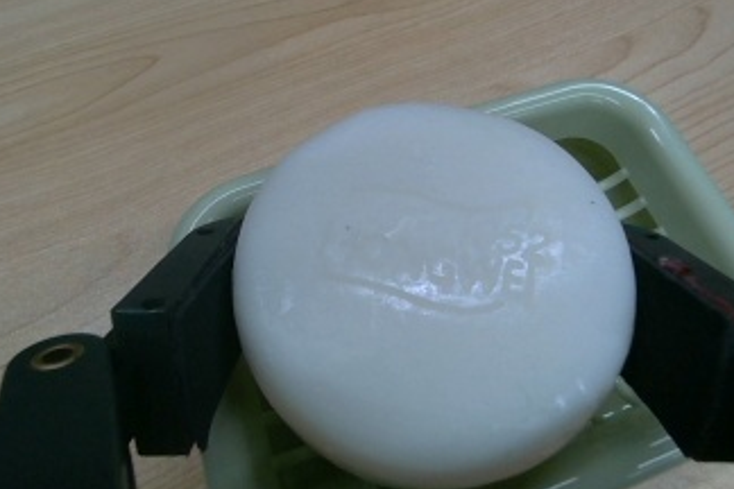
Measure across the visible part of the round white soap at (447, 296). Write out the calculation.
Physical span ≈ 6.0 cm
Edge pixels: (234, 296), (633, 296)
Span in the image = 633 - 234 = 399 px
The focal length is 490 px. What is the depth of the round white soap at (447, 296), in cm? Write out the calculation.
Distance from the camera = focal length * physical span / span in the image = 490 * 6.0 / 399 = 7.4 cm
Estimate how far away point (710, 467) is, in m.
0.099
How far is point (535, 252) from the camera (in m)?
0.072
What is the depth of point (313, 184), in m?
0.079
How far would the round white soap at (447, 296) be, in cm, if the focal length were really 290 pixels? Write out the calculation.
Distance from the camera = focal length * physical span / span in the image = 290 * 6.0 / 399 = 4.4 cm
